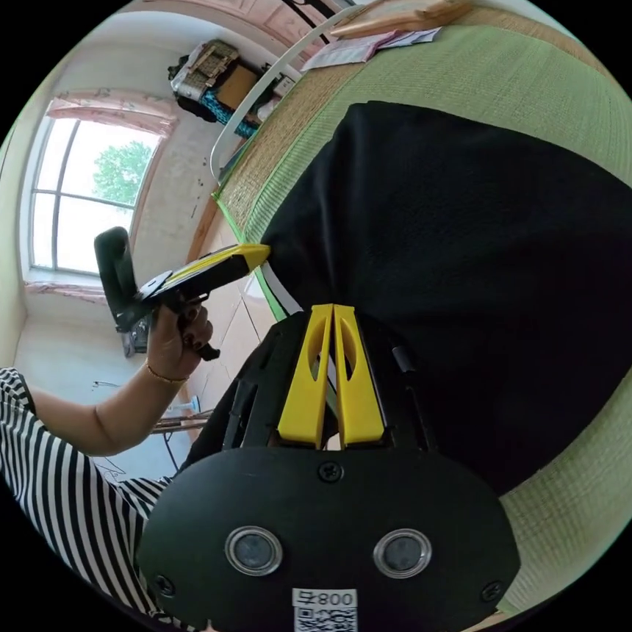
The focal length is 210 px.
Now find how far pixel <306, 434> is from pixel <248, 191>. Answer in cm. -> Close to 55.4 cm.
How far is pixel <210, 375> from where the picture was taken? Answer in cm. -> It's about 219.3 cm away.
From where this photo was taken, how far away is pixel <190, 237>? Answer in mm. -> Close to 2732 mm.
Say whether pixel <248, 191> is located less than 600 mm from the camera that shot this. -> Yes.
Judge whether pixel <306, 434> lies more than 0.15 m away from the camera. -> No.
